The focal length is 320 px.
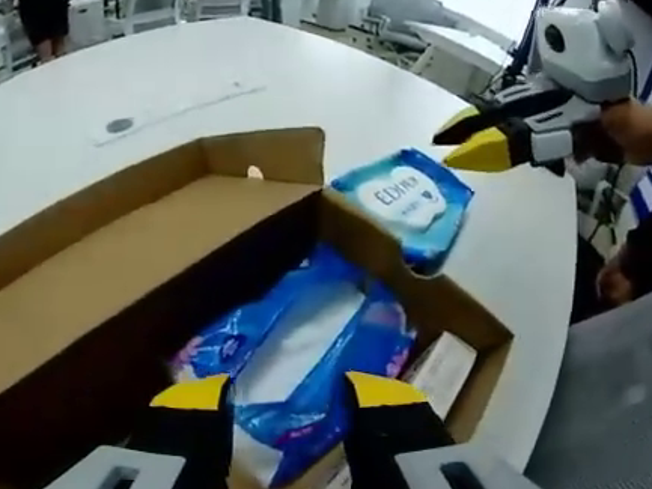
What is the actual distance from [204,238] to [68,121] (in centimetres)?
41.1

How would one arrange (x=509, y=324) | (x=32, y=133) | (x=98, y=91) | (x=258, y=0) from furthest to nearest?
1. (x=258, y=0)
2. (x=98, y=91)
3. (x=32, y=133)
4. (x=509, y=324)

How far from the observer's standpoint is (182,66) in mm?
509

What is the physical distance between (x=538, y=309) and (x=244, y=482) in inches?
12.94

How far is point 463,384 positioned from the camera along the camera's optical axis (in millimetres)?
164

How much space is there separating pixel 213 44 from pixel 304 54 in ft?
0.752

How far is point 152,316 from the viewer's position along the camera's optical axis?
0.135 meters

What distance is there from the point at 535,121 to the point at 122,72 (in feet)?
2.206

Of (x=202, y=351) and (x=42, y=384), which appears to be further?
(x=202, y=351)

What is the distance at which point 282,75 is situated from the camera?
53.5cm

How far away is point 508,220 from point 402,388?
1.240 ft

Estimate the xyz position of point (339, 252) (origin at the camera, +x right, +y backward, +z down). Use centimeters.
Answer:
(0.9, -21.2, 0.5)

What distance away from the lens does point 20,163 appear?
266 mm

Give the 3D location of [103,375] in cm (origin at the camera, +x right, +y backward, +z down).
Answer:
(-11.1, -12.3, 6.9)

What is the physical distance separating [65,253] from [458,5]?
519.8cm

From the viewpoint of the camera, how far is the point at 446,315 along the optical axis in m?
0.179

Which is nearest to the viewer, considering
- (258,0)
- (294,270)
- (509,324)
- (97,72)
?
(294,270)

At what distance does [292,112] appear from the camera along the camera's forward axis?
44.2 centimetres

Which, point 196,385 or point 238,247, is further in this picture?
point 238,247

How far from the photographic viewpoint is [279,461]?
137 millimetres

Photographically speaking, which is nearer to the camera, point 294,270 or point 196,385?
point 196,385

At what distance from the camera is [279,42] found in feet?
2.303

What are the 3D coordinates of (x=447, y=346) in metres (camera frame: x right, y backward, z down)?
(0.073, -0.172, 0.060)
